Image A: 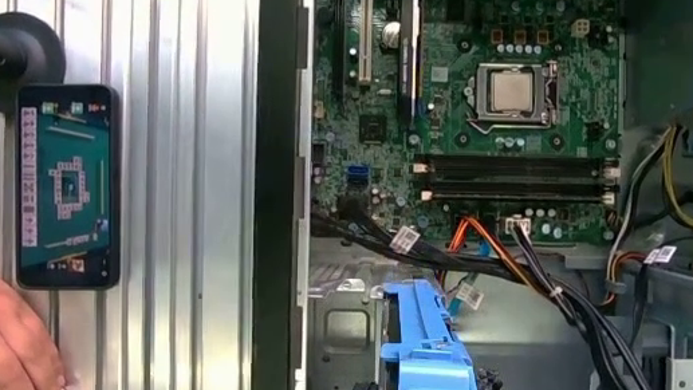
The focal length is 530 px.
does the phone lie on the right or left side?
Left.
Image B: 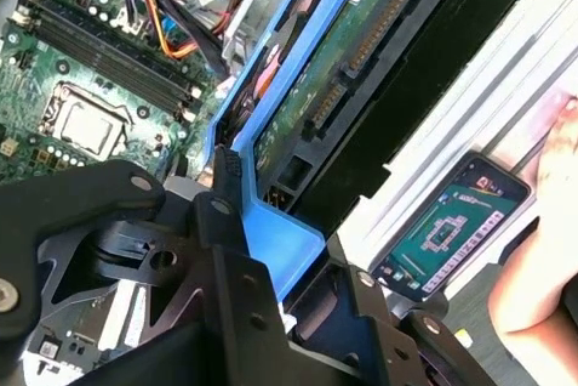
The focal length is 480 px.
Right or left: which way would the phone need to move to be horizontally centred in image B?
Left.
